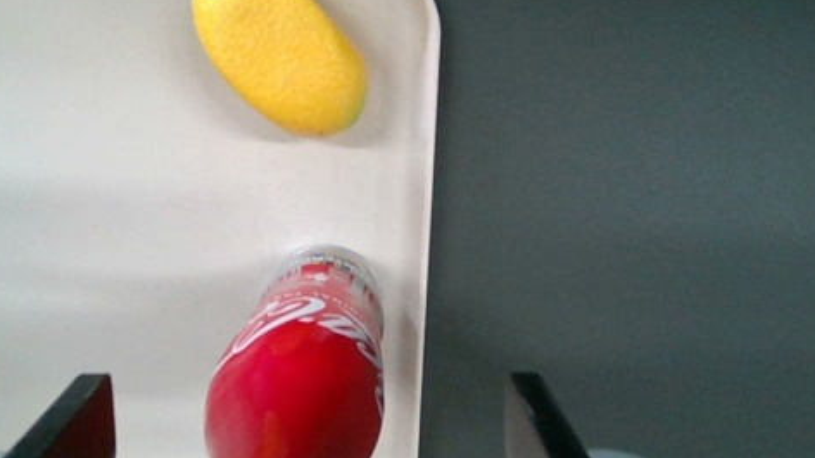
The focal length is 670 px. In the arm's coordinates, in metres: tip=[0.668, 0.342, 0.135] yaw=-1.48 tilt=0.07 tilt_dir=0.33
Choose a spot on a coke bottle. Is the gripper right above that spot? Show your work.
Coke bottle: at (297, 408)
Where the gripper would land: (311, 344)
Gap right in the image ≈ -0.002 m
Gap up in the image ≈ -0.009 m
Image right, in the arm's axes = (cos(yaw), sin(yaw)) = (cos(-1.48), sin(-1.48)) = (0.091, -0.996)
Image up, in the arm's axes = (-sin(yaw), cos(yaw)) = (0.996, 0.091)
Move = gap right × image right + gap up × image up = -0.002 × (0.091, -0.996) + (-0.009) × (0.996, 0.091) = (-0.009, 0.001) m
New position = tip + move = (0.668, 0.342) + (-0.009, 0.001) = (0.659, 0.343) m
Distance to move = √((-0.009)² + 0.001²) = 0.009 m
Lined up (within 0.02 m)? 0.009 < 0.02, so yes
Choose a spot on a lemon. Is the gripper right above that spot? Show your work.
Lemon: at (280, 66)
Where the gripper would land: (311, 344)
Gap right in the image ≈ -0.015 m
Gap up in the image ≈ 0.082 m
Image right, in the arm's axes = (cos(yaw), sin(yaw)) = (cos(-1.48), sin(-1.48)) = (0.091, -0.996)
Image up, in the arm's axes = (-sin(yaw), cos(yaw)) = (0.996, 0.091)
Move = gap right × image right + gap up × image up = -0.015 × (0.091, -0.996) + 0.082 × (0.996, 0.091) = (0.080, 0.022) m
New position = tip + move = (0.668, 0.342) + (0.080, 0.022) = (0.748, 0.364) m
Distance to move = √(0.080² + 0.022²) = 0.083 m
Lined up (within 0.02 m)? 0.083 ≥ 0.02, so no
